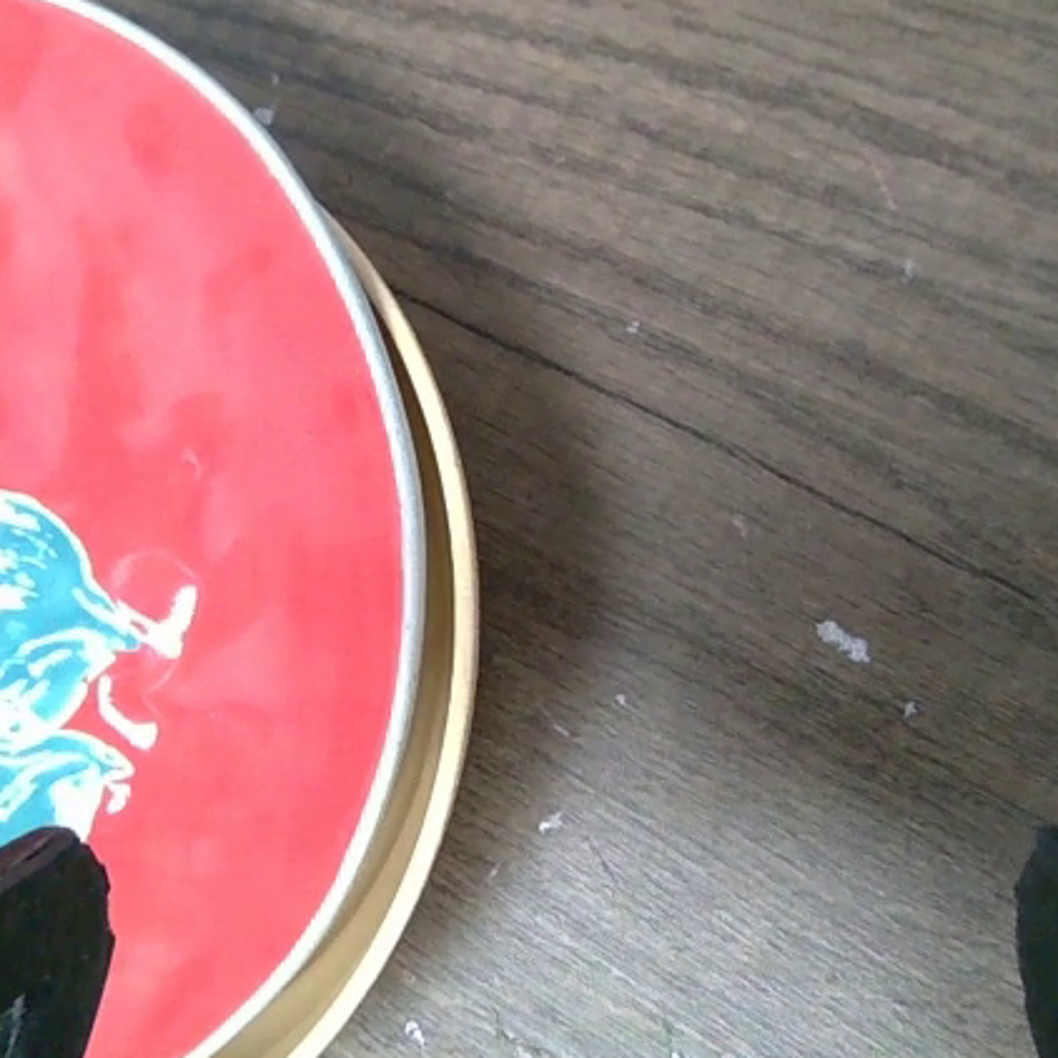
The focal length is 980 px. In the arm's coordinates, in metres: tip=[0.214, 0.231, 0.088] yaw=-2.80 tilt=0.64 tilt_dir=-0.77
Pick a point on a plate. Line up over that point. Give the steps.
Plate: pixel (86, 507)
Where the gripper would land: (699, 795)
Error right in the image ≈ -0.112 m
Error up in the image ≈ 0.050 m
Image right, in the arm's axes = (cos(yaw), sin(yaw)) = (cos(-2.80), sin(-2.80)) = (-0.942, -0.335)
Image up, in the arm's axes = (-sin(yaw), cos(yaw)) = (0.335, -0.942)
Move = error right × image right + error up × image up = -0.112 × (-0.942, -0.335) + 0.050 × (0.335, -0.942) = (0.122, -0.010) m
New position = tip + move = (0.214, 0.231) + (0.122, -0.010) = (0.336, 0.221) m
Distance to move = √(0.122² + (-0.010)²) = 0.122 m
Lined up already (within 0.02 m)? 0.122 ≥ 0.02, so no
